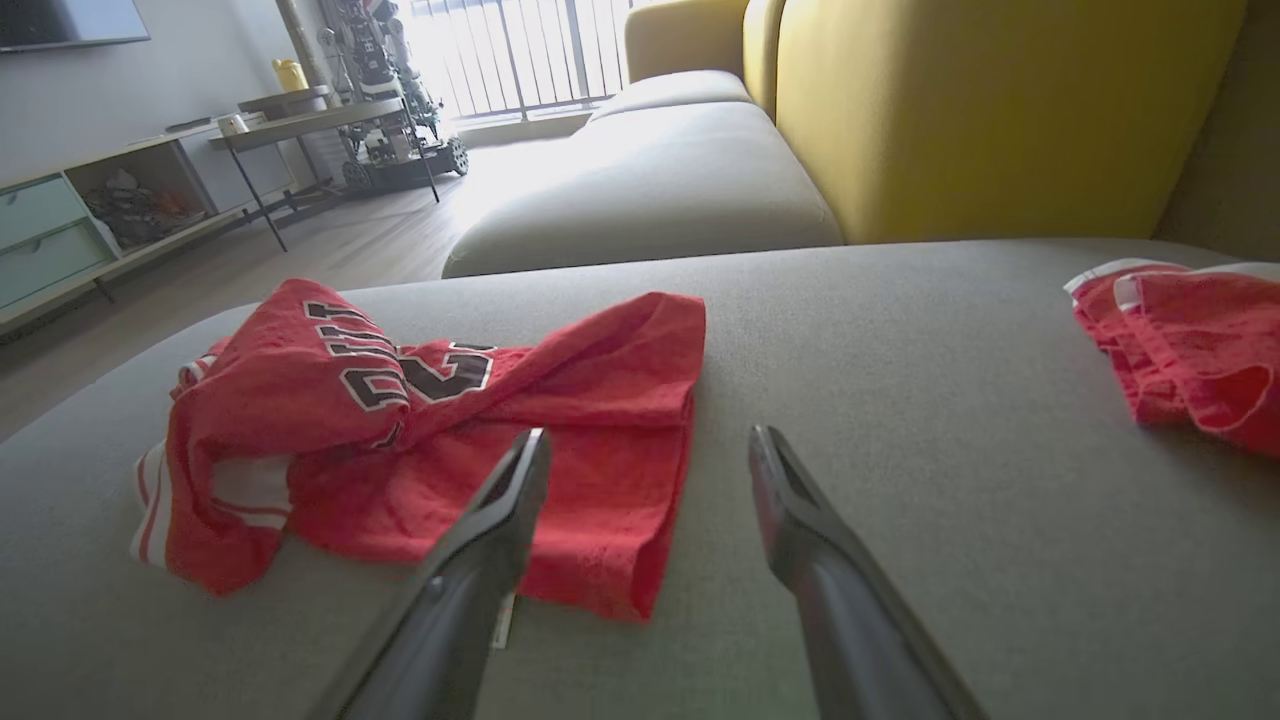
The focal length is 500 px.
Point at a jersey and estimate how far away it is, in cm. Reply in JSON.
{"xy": [450, 450], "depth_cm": 25.6}
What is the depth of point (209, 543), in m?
0.208
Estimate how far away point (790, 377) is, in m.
0.285
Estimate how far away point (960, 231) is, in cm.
54.1
